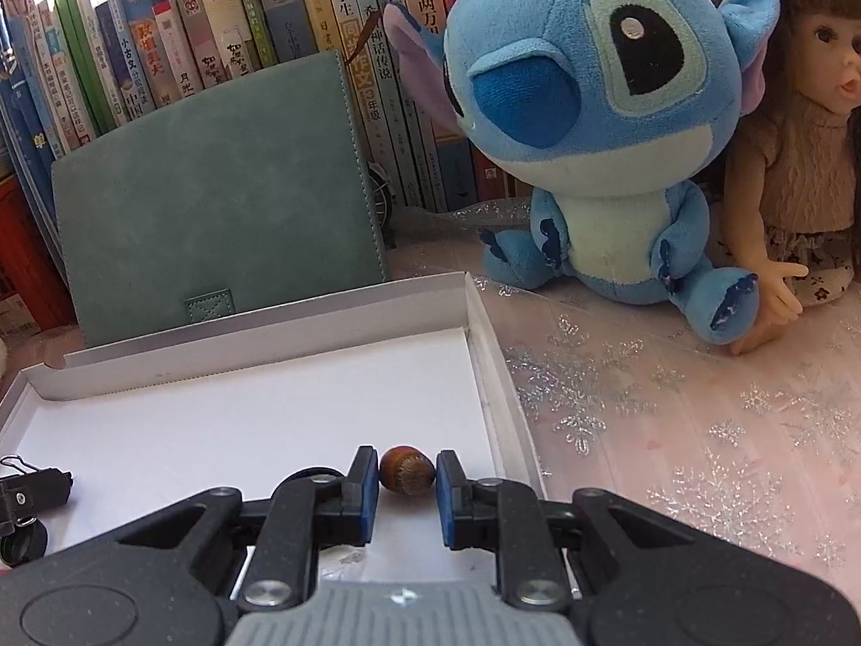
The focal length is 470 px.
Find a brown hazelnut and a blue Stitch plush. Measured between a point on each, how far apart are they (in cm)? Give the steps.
Brown hazelnut: pixel (407, 470), depth ≈ 15.3 cm
Blue Stitch plush: pixel (598, 135), depth ≈ 15.1 cm
Offset in the image plane ≈ 14.0 cm
Depth offset = 15.3 - 15.1 = 0.2 cm
Distance = √(offset in the image plane² + depth offset²) = √(14.0² + 0.2²) = 14.0 cm
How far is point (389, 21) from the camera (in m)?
0.21
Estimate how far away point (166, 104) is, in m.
0.26
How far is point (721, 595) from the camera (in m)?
0.05
